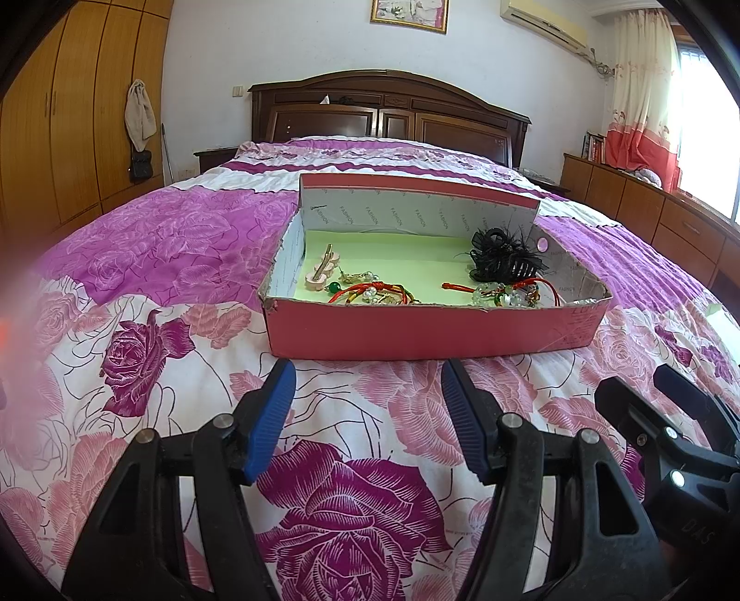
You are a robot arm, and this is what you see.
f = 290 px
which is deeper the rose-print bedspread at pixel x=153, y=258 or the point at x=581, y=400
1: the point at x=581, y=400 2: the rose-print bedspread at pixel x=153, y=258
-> 2
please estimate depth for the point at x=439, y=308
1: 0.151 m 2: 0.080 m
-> 1
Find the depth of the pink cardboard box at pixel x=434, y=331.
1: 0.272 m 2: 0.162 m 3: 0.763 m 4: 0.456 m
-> 2
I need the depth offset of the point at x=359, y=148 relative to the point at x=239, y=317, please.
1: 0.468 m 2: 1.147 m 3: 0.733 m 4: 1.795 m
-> 2
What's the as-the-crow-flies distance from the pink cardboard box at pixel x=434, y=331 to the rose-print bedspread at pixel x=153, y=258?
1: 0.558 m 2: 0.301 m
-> 2
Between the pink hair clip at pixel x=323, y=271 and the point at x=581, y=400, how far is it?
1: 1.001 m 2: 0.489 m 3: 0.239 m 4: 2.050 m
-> 3
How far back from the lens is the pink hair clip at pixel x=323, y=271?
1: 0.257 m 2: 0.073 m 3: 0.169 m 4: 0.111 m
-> 1
